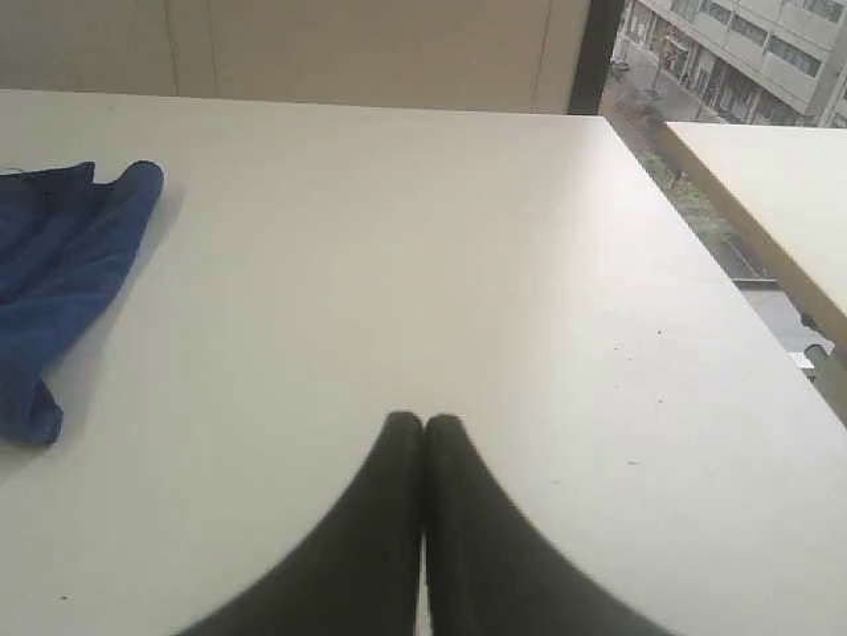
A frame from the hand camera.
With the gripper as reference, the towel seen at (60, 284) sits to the left.
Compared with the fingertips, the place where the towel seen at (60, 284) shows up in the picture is higher.
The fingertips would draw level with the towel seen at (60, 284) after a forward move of 11 inches.
